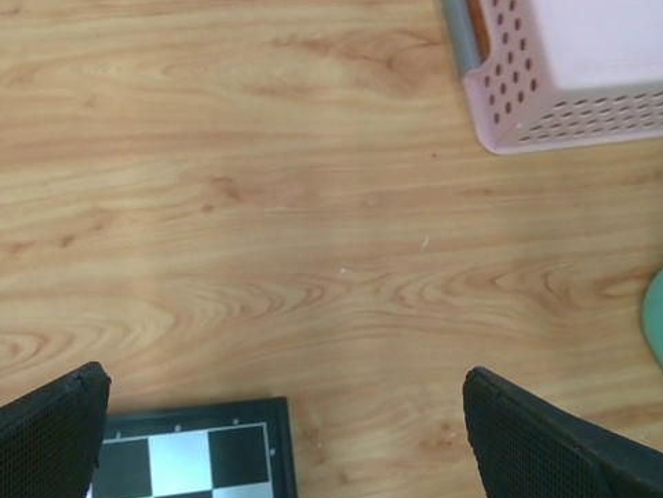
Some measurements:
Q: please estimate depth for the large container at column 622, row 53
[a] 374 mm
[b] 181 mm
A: a
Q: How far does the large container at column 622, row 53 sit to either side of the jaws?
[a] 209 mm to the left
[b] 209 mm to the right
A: b
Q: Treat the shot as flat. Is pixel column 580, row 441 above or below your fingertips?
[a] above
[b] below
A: b
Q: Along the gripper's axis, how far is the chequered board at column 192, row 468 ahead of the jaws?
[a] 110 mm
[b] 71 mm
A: b
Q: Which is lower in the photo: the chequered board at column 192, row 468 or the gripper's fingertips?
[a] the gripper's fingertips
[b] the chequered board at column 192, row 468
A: b
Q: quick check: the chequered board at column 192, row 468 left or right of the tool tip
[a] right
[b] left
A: b
